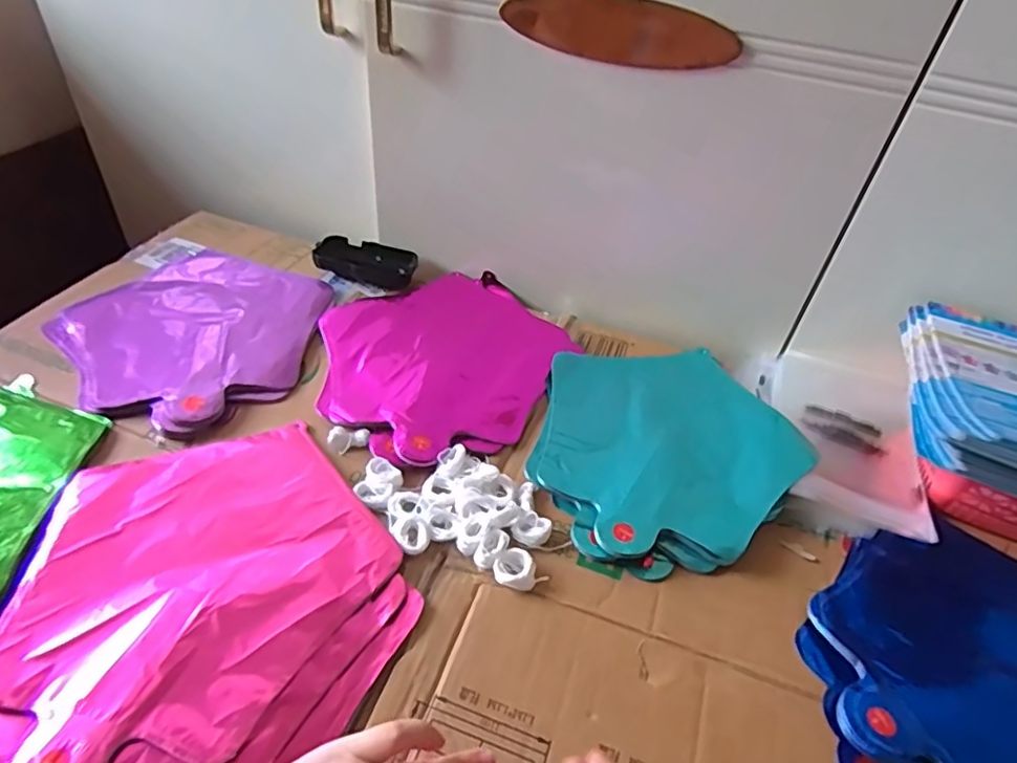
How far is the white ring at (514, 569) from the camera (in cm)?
43.6
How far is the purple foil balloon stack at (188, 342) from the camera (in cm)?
58.2
